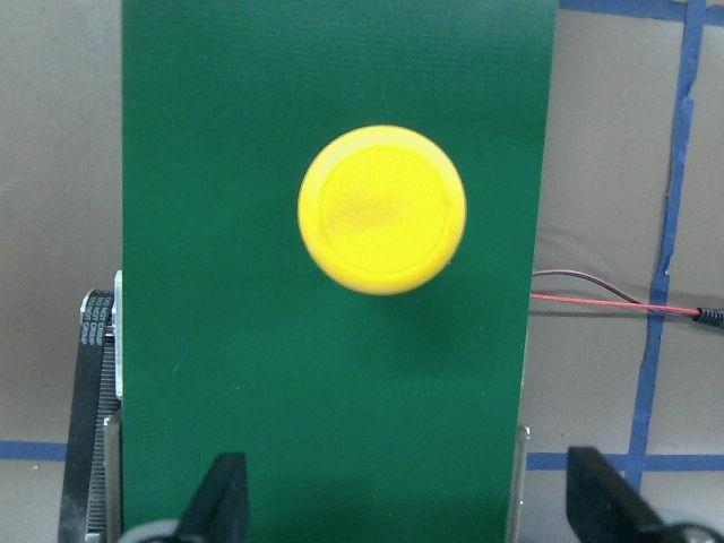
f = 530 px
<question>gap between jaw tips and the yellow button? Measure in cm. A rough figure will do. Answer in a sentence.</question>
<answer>The yellow button is 8 cm away.</answer>
